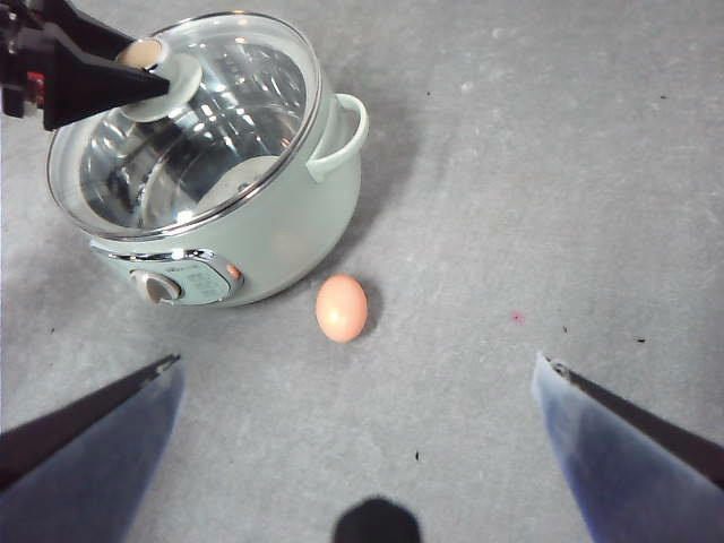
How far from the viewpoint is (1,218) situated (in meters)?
0.618

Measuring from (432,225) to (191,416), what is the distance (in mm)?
270

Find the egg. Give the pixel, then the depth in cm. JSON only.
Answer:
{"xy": [341, 309], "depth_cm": 40.8}

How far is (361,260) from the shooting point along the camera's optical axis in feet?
1.544

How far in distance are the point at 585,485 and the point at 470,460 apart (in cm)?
27.3

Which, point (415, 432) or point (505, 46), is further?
point (505, 46)

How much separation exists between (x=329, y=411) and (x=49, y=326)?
1.045 feet

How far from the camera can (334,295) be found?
41.4 cm

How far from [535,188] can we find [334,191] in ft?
0.604

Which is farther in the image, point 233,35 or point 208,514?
point 233,35

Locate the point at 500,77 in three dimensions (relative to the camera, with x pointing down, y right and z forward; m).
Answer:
(-0.202, 0.135, 0.536)

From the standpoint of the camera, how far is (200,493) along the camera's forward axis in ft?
1.319

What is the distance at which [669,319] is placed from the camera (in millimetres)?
381

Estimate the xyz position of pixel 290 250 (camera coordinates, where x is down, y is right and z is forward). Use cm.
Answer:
(-1.6, -6.6, 41.4)

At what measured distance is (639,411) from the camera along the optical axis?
0.104 metres

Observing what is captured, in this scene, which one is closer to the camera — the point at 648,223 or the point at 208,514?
the point at 208,514

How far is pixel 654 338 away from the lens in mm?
376

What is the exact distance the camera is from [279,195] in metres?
0.374
